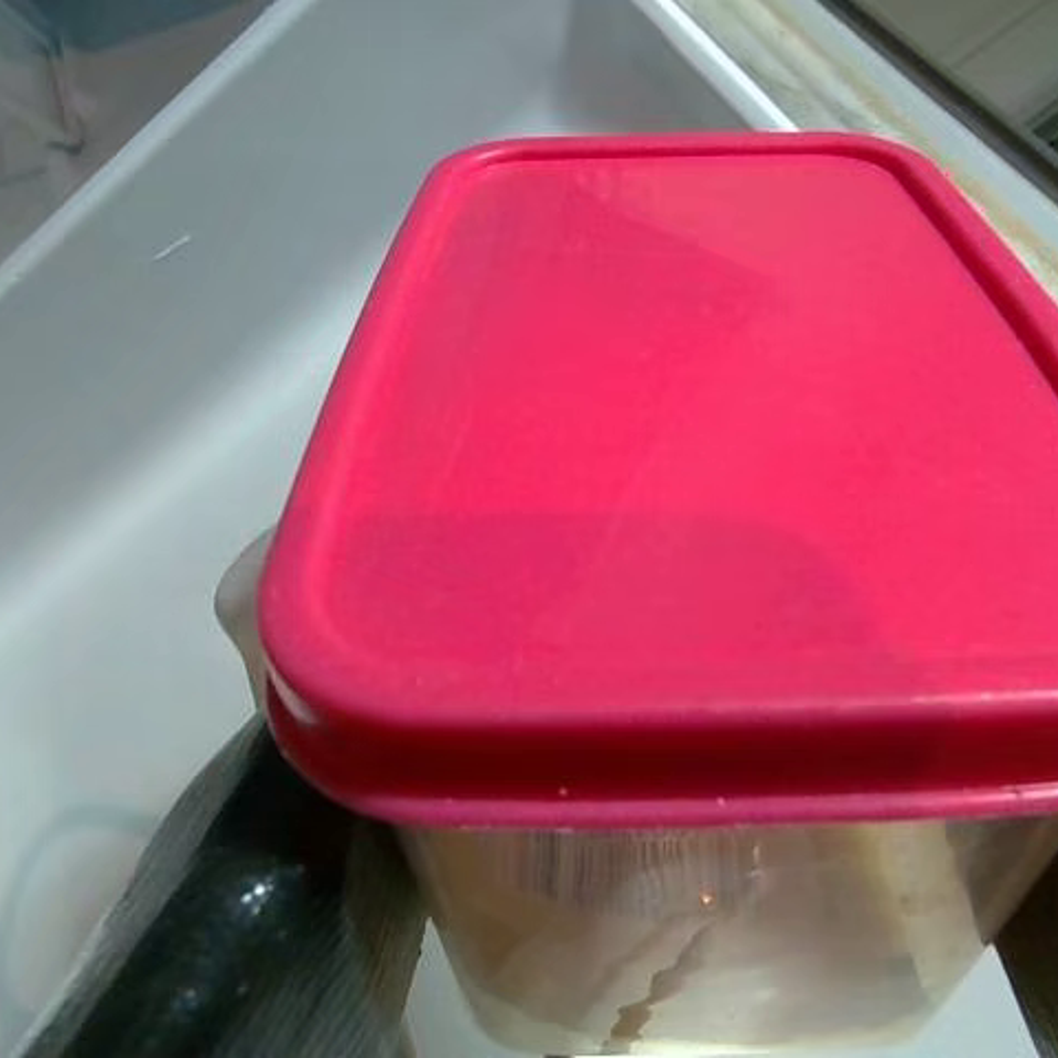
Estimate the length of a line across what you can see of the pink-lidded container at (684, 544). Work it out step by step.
Real size ≈ 8.9 cm
Opposite edges: (424, 187), (979, 950)
Apparent size = √((979 − 424)² + (950 − 187)²) = 944 px
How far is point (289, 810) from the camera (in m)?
0.06
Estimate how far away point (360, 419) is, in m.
0.07
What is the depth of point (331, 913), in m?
0.06
